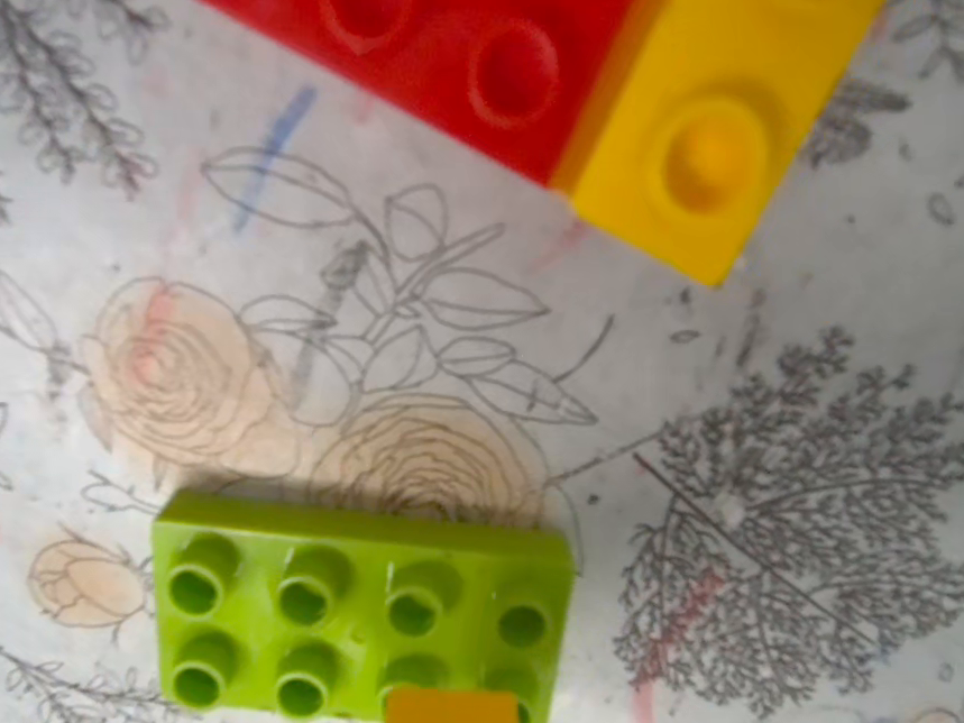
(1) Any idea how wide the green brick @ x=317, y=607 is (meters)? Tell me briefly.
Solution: From the image, the width of the green brick @ x=317, y=607 is estimated at 0.03m.
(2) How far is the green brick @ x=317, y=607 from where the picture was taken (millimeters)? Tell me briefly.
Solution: The depth of the green brick @ x=317, y=607 is 114mm.
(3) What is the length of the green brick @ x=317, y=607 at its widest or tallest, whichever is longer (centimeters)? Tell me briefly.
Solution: The real-world length of the green brick @ x=317, y=607 comes to approximately 6cm.
